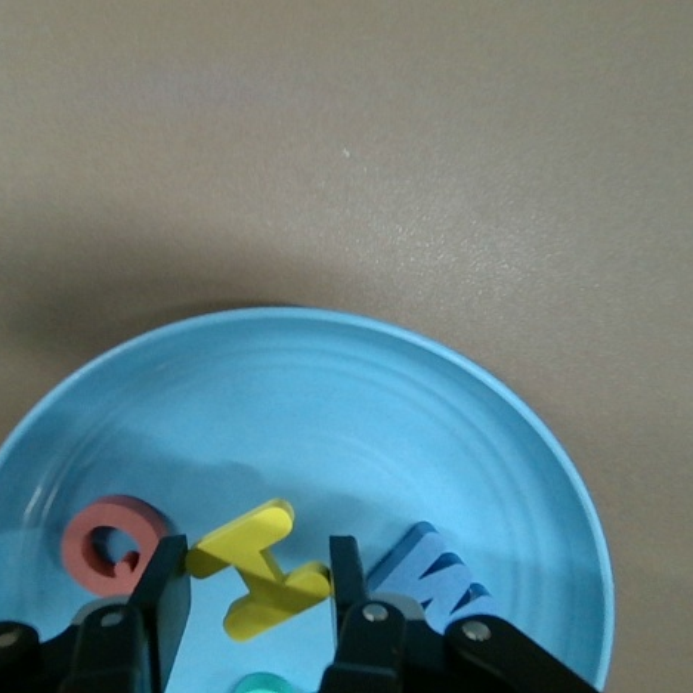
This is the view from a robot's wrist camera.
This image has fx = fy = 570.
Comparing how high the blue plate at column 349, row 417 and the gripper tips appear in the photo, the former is higher.
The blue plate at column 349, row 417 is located 0.052 metres from the end effector's fingertips.
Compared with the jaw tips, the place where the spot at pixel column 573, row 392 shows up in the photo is higher.
